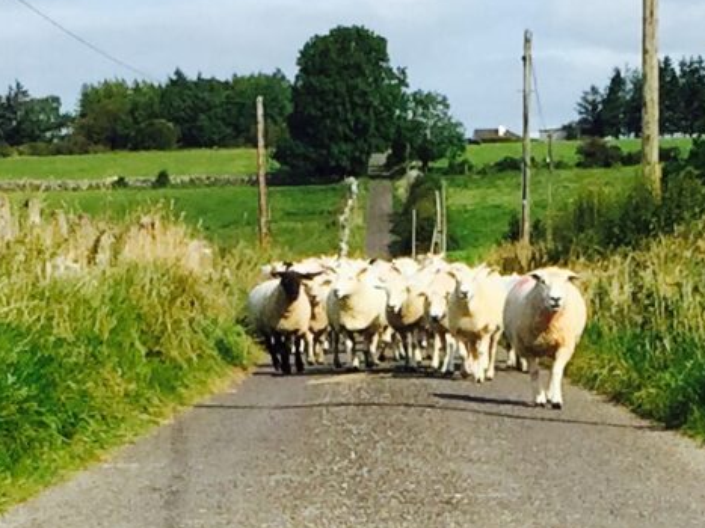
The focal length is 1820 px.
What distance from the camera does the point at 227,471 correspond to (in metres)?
14.4

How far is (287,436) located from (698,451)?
3.77 metres

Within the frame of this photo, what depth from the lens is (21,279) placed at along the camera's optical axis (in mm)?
17451

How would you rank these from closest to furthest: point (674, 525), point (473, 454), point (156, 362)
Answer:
point (674, 525)
point (473, 454)
point (156, 362)

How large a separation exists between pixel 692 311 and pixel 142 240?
8.83m

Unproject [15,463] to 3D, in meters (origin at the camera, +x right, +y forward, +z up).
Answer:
(-2.57, 13.96, -1.53)

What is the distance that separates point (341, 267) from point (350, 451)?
1405 cm

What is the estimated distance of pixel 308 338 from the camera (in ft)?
95.2

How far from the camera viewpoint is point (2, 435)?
46.1ft

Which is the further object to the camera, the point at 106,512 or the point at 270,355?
the point at 270,355

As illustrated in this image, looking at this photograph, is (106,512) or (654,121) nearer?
(106,512)

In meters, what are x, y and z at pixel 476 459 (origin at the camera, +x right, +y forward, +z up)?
(1.00, 14.75, -1.59)

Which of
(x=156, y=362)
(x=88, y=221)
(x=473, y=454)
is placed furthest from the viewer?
(x=88, y=221)

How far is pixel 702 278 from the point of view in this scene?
20976 mm

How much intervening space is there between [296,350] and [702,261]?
23.7ft

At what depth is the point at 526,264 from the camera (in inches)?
1548

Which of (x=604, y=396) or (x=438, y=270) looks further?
(x=438, y=270)

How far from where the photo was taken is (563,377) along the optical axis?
78.5ft

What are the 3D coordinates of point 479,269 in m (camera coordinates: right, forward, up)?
(1.78, 25.54, -0.07)

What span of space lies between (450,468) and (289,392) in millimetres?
8236

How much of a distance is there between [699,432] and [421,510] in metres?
5.31

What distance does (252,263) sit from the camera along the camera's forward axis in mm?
41326

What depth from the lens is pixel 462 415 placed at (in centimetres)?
1843
